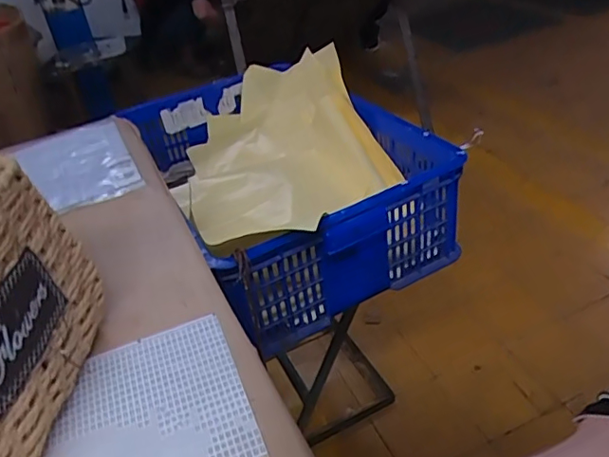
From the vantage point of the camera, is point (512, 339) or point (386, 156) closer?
point (386, 156)

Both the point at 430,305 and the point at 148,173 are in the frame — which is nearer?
the point at 148,173

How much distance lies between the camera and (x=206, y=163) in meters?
1.229

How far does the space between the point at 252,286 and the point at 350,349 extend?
0.764 m

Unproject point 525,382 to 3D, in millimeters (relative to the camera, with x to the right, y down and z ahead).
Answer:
(516, 360, 1278)

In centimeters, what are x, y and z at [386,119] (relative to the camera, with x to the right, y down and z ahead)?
(14.5, -19.2, 96.4)

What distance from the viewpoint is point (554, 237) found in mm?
1674

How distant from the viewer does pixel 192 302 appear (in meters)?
0.513

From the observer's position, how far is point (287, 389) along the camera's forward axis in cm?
130.8

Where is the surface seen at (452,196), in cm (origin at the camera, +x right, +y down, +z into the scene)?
(22.3, -4.8, 82.1)

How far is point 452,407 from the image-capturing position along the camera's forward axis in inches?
49.42

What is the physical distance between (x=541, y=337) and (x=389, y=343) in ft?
1.266

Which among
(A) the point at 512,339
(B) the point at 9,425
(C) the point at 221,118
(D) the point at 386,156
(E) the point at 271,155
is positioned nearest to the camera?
(B) the point at 9,425

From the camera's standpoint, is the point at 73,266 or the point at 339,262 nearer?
the point at 73,266

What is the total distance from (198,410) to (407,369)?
102.8 cm

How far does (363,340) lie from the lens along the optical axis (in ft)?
4.749

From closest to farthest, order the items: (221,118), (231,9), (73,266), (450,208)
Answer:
(73,266), (450,208), (221,118), (231,9)

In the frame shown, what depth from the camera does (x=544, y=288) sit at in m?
1.534

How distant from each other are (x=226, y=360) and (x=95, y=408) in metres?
0.107

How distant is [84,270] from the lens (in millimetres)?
452

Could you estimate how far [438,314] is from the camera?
1.511m

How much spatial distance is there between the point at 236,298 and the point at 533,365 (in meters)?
0.921

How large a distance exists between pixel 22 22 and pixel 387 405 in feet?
7.231
